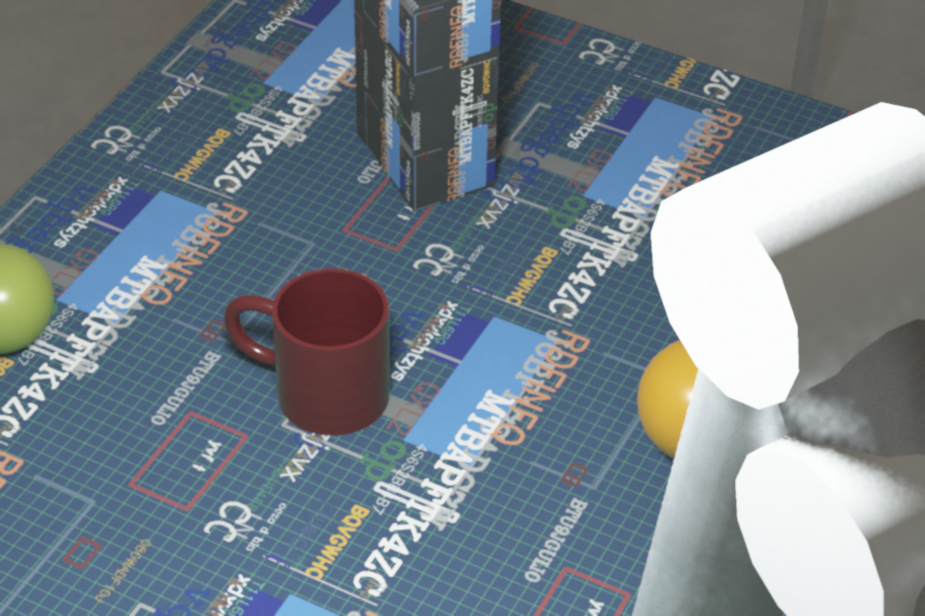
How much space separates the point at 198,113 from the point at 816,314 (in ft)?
2.865

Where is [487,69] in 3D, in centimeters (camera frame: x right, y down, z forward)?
(1.6, -15.6, 140.8)

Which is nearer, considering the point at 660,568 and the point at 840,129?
the point at 840,129

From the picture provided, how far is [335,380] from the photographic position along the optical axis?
128.3cm

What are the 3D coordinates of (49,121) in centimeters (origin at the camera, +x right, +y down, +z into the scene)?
(-50.9, -23.0, 265.0)

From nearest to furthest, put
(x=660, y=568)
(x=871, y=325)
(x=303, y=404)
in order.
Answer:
(x=871, y=325), (x=660, y=568), (x=303, y=404)

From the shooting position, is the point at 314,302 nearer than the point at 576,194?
Yes

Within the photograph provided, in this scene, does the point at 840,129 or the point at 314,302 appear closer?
the point at 840,129

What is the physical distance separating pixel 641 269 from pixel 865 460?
2.186ft

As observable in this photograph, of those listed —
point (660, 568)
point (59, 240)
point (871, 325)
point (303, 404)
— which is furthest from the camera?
point (59, 240)

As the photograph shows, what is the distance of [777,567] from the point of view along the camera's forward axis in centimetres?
81.3

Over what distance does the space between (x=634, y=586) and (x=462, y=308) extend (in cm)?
24.8

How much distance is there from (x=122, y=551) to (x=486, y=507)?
0.704 ft

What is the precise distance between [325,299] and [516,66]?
330mm

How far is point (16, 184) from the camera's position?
8.420ft

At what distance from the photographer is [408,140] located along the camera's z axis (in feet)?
4.689

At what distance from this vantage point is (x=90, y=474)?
129.2 cm

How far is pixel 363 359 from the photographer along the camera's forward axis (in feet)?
4.199

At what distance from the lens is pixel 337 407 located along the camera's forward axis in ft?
4.265

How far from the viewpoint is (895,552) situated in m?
0.756

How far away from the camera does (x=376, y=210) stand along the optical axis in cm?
146.5

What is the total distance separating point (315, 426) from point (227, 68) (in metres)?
0.368

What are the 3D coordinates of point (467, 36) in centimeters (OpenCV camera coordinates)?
(0.3, -17.5, 138.0)
